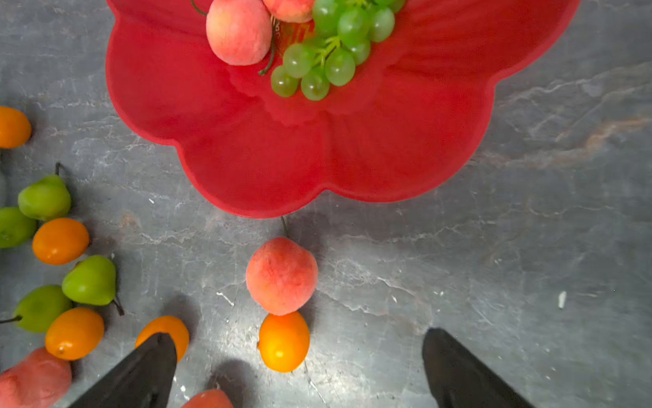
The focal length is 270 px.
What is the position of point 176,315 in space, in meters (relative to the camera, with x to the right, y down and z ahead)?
(-0.113, 0.078, 0.193)

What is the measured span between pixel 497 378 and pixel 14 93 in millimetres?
385

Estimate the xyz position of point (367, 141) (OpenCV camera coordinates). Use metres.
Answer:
(0.024, -0.035, 0.162)

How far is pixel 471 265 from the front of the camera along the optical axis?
0.174 meters

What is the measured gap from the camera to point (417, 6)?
0.173 meters

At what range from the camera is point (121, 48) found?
0.491ft

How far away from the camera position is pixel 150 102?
155 millimetres

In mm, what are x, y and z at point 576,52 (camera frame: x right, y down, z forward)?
(145, -83, 170)

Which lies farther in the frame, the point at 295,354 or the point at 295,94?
the point at 295,94

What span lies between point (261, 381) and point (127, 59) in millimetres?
216

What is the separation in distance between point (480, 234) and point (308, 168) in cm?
11.1

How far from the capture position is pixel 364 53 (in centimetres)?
16.5

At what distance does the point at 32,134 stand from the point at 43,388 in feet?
0.636

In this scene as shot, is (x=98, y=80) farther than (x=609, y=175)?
Yes

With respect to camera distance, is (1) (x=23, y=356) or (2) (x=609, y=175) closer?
(2) (x=609, y=175)

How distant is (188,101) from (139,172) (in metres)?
0.075

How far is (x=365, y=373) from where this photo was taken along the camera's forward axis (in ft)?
0.587

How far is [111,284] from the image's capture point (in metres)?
0.189

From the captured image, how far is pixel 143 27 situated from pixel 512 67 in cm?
20.7

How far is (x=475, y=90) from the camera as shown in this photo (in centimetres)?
13.1

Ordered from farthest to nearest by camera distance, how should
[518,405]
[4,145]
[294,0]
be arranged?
[4,145] > [294,0] > [518,405]

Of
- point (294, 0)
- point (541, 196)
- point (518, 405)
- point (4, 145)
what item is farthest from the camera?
point (4, 145)

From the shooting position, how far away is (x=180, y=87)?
0.558 ft
